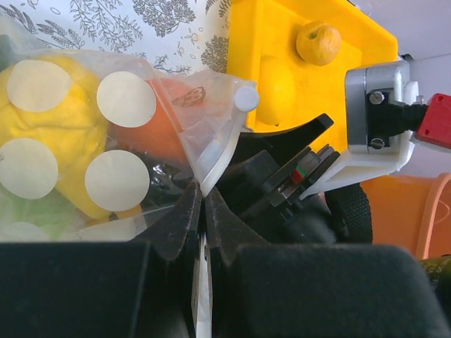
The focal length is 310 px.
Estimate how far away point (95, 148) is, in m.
0.159
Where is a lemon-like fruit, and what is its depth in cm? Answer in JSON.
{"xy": [318, 42], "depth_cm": 42.0}
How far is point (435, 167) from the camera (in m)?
0.696
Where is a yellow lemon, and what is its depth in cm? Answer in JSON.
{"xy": [50, 140], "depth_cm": 15.6}
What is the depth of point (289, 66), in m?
0.455
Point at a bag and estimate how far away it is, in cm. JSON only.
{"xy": [197, 121], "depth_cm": 16.7}
